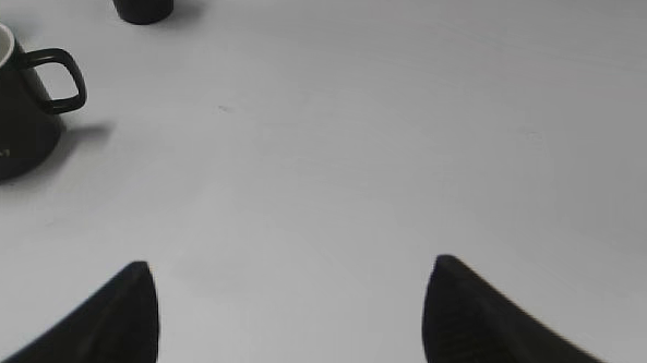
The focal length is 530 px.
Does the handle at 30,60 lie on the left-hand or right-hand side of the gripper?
left
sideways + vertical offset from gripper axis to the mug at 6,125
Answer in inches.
7.5 in to the left, then 1.5 in down
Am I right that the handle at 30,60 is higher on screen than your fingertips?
yes
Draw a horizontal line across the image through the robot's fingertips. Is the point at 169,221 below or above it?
above
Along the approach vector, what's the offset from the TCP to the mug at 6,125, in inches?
about 10.1 in
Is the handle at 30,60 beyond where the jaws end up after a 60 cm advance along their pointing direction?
no
